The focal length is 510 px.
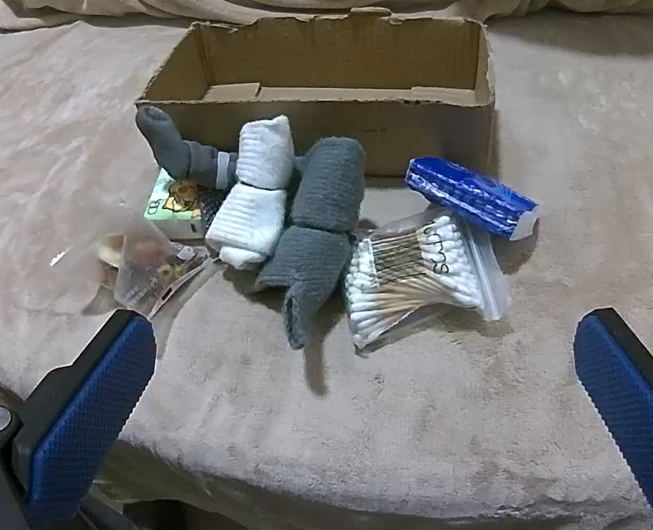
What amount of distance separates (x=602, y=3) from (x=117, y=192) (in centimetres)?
53.8

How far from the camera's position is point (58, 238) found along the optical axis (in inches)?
14.37

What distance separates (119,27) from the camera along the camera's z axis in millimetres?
623

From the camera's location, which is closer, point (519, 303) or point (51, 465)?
point (51, 465)

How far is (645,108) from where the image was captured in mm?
359

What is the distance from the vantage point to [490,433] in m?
0.24

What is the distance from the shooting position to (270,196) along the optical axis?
29.5 centimetres

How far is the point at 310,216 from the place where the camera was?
277mm

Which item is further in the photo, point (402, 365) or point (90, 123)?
point (90, 123)

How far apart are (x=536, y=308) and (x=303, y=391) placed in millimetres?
137

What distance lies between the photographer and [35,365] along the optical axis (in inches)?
12.21

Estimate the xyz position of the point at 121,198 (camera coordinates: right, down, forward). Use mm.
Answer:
(-162, -47, 380)

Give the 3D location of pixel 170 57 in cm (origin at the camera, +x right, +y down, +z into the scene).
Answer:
(-12.9, -16.2, 37.6)

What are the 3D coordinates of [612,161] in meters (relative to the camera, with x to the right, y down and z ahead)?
(0.209, -0.069, 0.327)

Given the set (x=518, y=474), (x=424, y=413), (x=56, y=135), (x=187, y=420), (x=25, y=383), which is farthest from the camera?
(x=56, y=135)

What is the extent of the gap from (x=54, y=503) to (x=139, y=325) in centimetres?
4.8

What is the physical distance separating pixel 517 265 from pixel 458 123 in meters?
0.10

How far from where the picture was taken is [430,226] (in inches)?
11.26

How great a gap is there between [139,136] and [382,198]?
233mm

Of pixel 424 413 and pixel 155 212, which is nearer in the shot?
pixel 424 413

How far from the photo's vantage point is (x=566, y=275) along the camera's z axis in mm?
279

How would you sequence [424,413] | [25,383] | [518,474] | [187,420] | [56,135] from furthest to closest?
[56,135] > [25,383] > [187,420] > [424,413] > [518,474]

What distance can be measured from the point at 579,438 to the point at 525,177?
0.610ft
